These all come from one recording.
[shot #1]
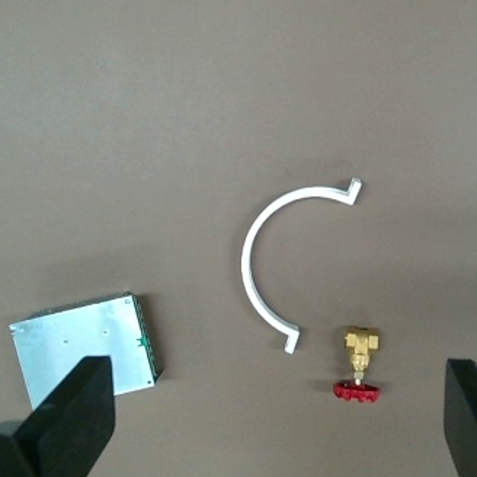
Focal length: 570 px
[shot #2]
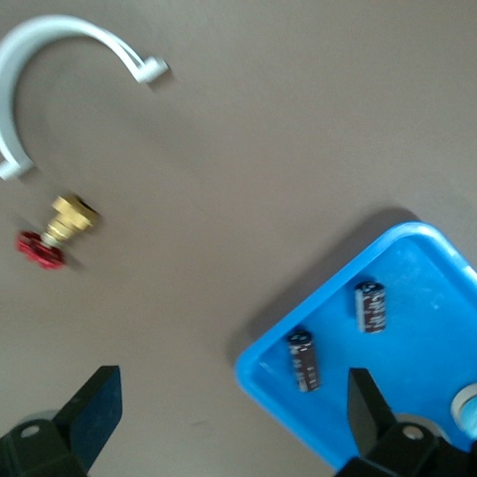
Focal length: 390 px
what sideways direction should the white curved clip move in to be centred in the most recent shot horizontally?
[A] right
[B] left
A
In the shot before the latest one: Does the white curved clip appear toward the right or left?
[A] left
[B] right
B
